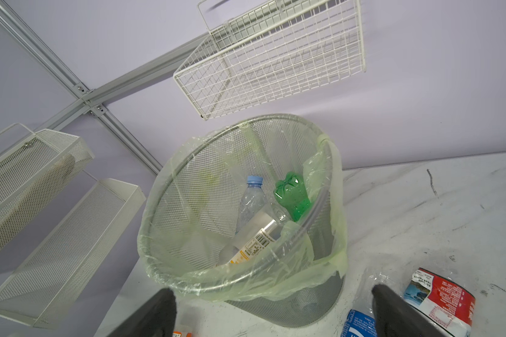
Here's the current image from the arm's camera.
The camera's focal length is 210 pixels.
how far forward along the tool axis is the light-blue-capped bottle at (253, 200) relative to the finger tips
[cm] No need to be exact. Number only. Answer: 30
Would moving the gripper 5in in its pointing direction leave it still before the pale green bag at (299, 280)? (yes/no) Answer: No.
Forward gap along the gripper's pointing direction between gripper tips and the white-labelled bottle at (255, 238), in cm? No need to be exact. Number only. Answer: 18
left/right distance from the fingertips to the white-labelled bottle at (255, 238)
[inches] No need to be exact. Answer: left by 1
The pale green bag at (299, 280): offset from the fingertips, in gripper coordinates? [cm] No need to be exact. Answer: right by 3, then down by 8, then forward by 7
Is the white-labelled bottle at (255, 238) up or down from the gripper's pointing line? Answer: down
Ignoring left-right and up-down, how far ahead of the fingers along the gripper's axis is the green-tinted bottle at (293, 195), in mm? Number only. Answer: 257
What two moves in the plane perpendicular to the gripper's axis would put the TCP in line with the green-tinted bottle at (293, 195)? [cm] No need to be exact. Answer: right by 4, then down by 10
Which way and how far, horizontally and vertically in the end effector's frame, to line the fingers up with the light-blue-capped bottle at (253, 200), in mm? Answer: left by 38, then down by 140
